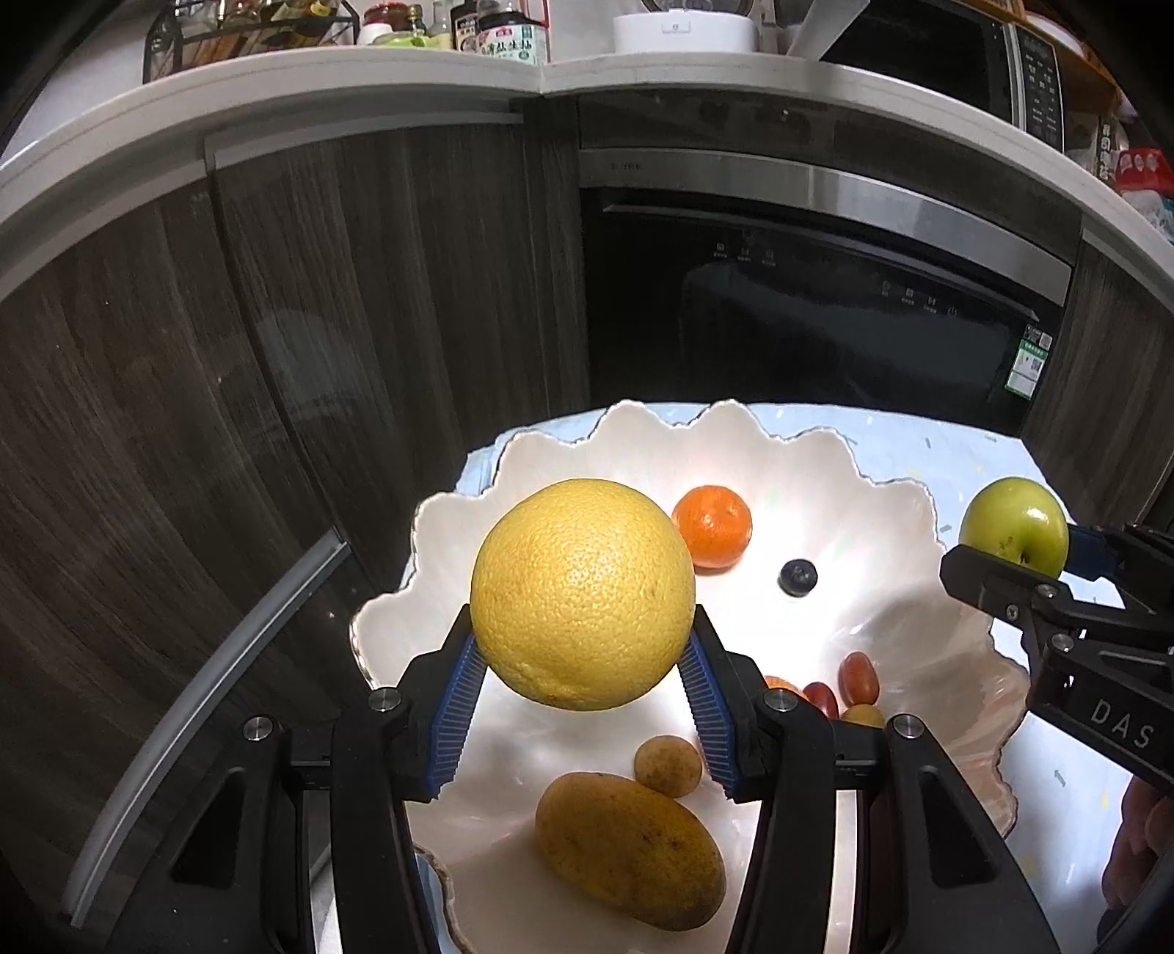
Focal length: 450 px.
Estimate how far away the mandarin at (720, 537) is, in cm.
23.8
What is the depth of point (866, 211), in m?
0.31
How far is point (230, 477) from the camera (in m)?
0.25
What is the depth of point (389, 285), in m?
0.33
